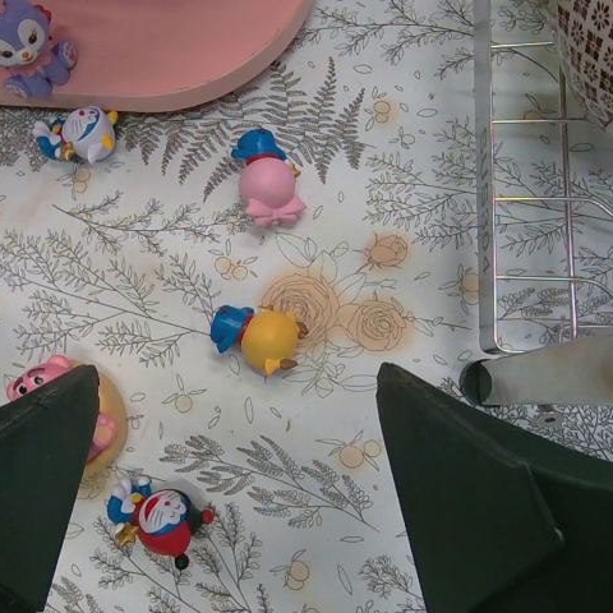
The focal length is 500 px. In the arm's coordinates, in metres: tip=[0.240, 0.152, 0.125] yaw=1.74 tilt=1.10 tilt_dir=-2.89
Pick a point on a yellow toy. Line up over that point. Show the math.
Yellow toy: at (268, 335)
Where the gripper would land: (275, 397)
Offset right in the image ≈ 0.000 m
Offset up in the image ≈ 0.027 m
Image right, in the arm's axes = (cos(yaw), sin(yaw)) = (cos(1.74), sin(1.74)) = (-0.168, 0.986)
Image up, in the arm's axes = (-sin(yaw), cos(yaw)) = (-0.986, -0.168)
Move = offset right * image right + offset up * image up = 0.000 * (-0.168, 0.986) + 0.027 * (-0.986, -0.168) = (-0.027, -0.005) m
Target = tip + move = (0.240, 0.152) + (-0.027, -0.005) = (0.213, 0.147) m
Distance to move = sqrt((-0.027)^2 + (-0.005)^2) = 0.027 m
Lined up to begin with (within 0.02 m)? 0.027 >= 0.02, so no
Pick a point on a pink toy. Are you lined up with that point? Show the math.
Pink toy: at (268, 178)
Where the gripper would land: (275, 397)
Offset right in the image ≈ 0.001 m
Offset up in the image ≈ 0.107 m
Image right, in the arm's axes = (cos(yaw), sin(yaw)) = (cos(1.74), sin(1.74)) = (-0.168, 0.986)
Image up, in the arm's axes = (-sin(yaw), cos(yaw)) = (-0.986, -0.168)
Move = offset right * image right + offset up * image up = 0.001 * (-0.168, 0.986) + 0.107 * (-0.986, -0.168) = (-0.106, -0.017) m
Target = tip + move = (0.240, 0.152) + (-0.106, -0.017) = (0.134, 0.135) m
Distance to move = sqrt((-0.106)^2 + (-0.017)^2) = 0.107 m
Lined up (within 0.02 m)? 0.107 >= 0.02, so no
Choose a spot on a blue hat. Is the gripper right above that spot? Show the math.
Blue hat: at (259, 141)
Where the gripper would land: (275, 397)
Offset right in the image ≈ -0.004 m
Offset up in the image ≈ 0.132 m
Image right, in the arm's axes = (cos(yaw), sin(yaw)) = (cos(1.74), sin(1.74)) = (-0.168, 0.986)
Image up, in the arm's axes = (-sin(yaw), cos(yaw)) = (-0.986, -0.168)
Move = offset right * image right + offset up * image up = -0.004 * (-0.168, 0.986) + 0.132 * (-0.986, -0.168) = (-0.129, -0.026) m
Target = tip + move = (0.240, 0.152) + (-0.129, -0.026) = (0.111, 0.126) m
Distance to move = sqrt((-0.129)^2 + (-0.026)^2) = 0.132 m
Lined up (within 0.02 m)? 0.132 >= 0.02, so no
